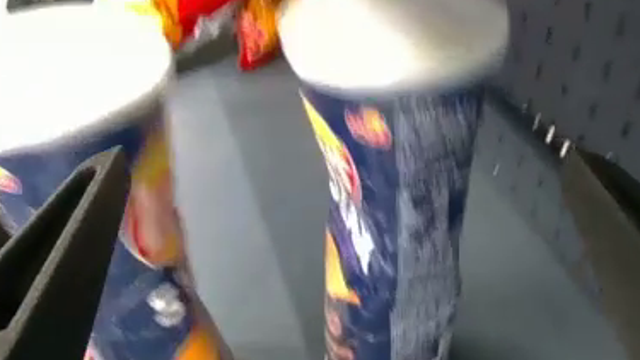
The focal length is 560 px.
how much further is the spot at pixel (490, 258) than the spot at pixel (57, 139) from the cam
224 mm
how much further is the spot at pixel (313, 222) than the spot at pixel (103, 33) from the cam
214 mm
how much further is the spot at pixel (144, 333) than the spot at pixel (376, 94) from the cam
33 mm
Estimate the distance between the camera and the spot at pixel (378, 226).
201 mm
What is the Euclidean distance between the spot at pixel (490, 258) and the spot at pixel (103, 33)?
280 mm
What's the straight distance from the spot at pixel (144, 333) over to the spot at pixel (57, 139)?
82 mm
